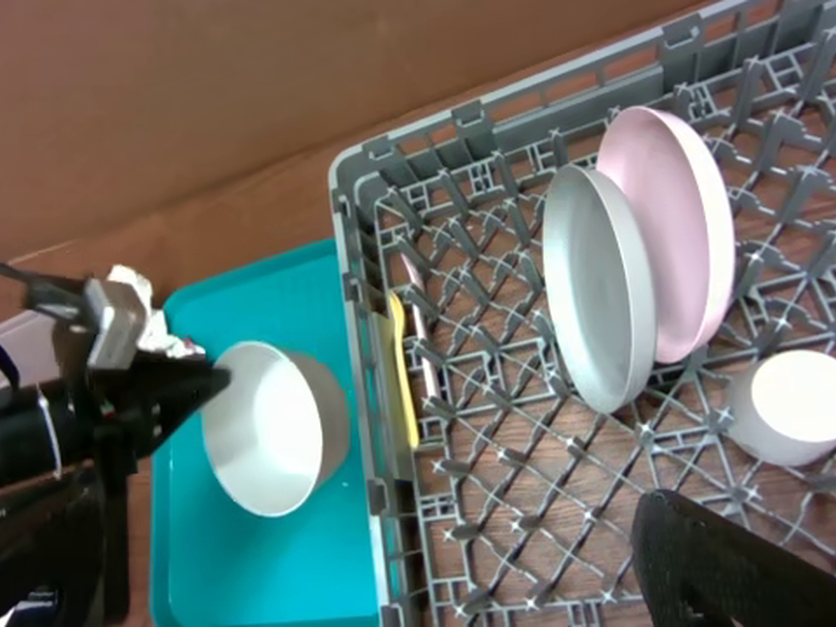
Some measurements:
**What is the remaining forward travel for the fingers to reach the grey plate at pixel <594, 255>? Roughly is fine.**
~0.34 metres

**Does the TCP fall short of the small white cup at pixel <277, 417> after 0.14 metres along its heading?**
yes

**Give the horizontal offset in the image from the fingertips to the grey plate at pixel <594, 255>. Roughly is fine.**
0.17 metres to the right

**distance left right from fingers to the small white cup at pixel <277, 417>? Roughly is fine.**
0.07 metres to the left

